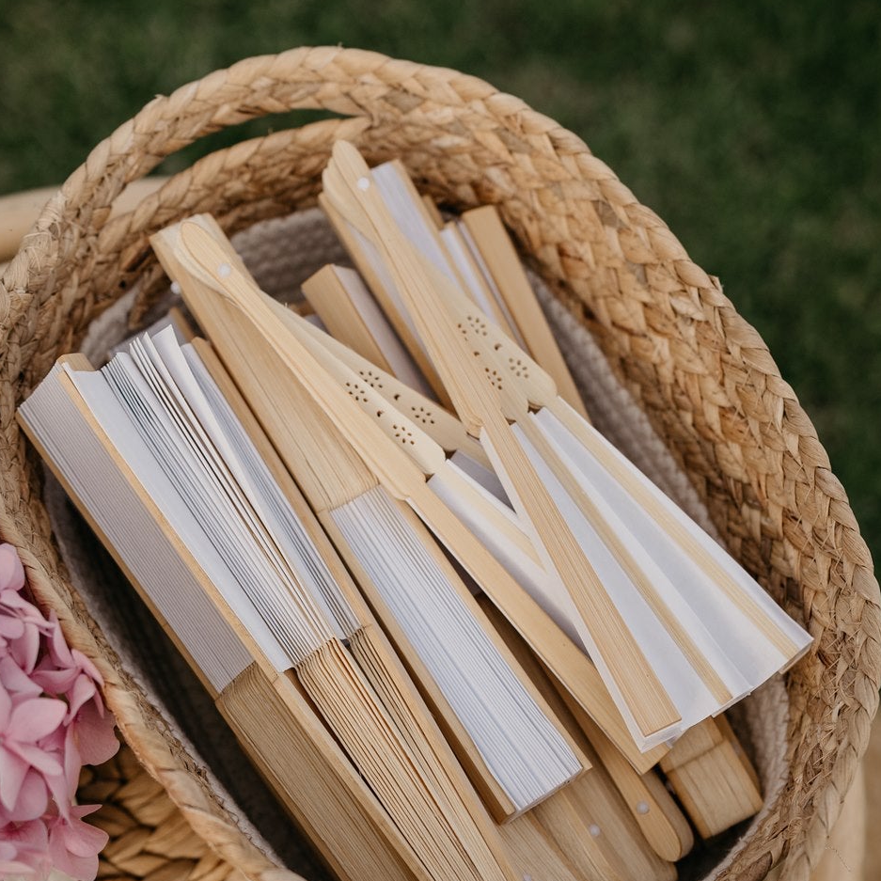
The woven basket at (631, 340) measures 29.0 cm across.
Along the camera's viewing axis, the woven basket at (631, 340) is 54.1 cm out.
